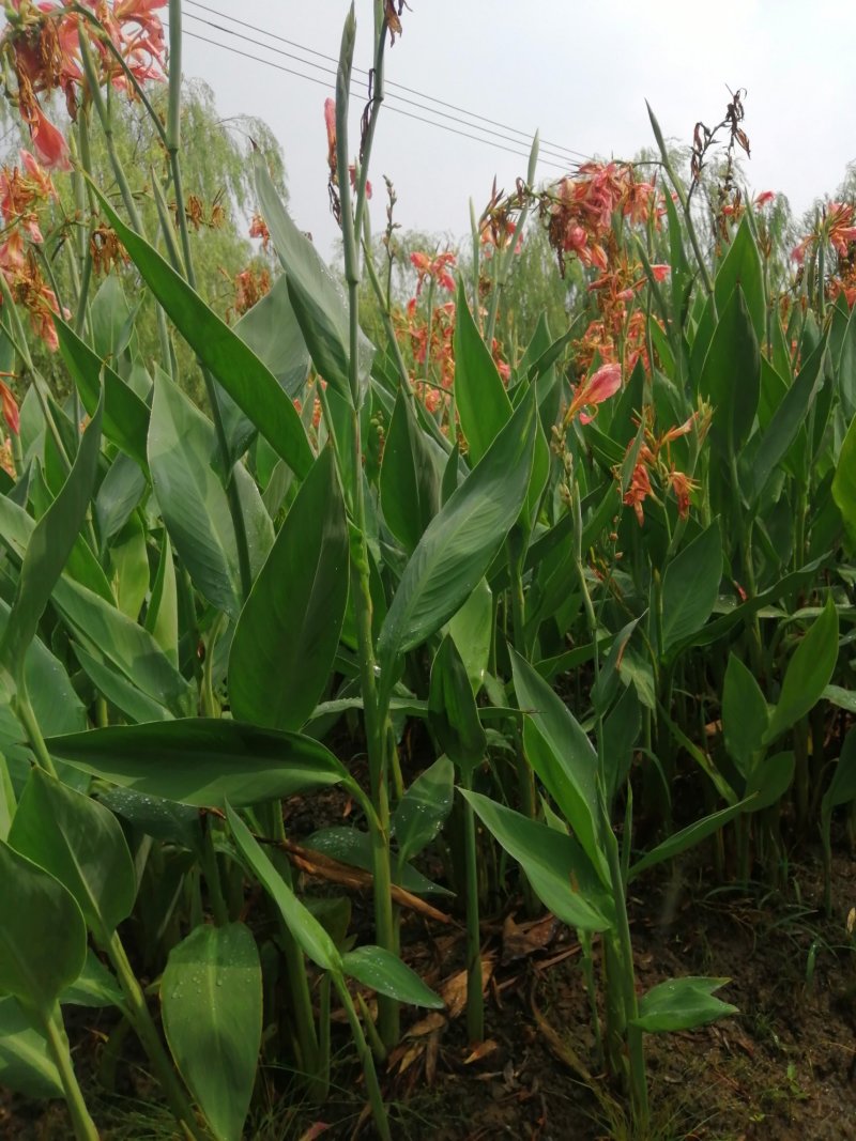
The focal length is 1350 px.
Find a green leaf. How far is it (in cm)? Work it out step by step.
Position in the image: (202, 761)
Edges: (49, 750), (346, 772)
Apparent size = sqrt((346 - 49)**2 + (772 - 750)**2) = 298 px
Real size ~ 34.3 cm
Distance from the camera = focal length * real size / apparent size = 1350 * 34.3 / 298 = 155.4 cm
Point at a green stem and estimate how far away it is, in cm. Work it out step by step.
Position in the image: (473, 923)
Edges: (468, 770), (475, 1042)
Apparent size = sqrt((475 - 468)**2 + (1042 - 770)**2) = 272 px
Real size ~ 36.8 cm
Distance from the camera = focal length * real size / apparent size = 1350 * 36.8 / 272 = 182.6 cm
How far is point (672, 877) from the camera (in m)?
2.153
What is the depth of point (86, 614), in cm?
169.1
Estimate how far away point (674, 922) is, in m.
2.118
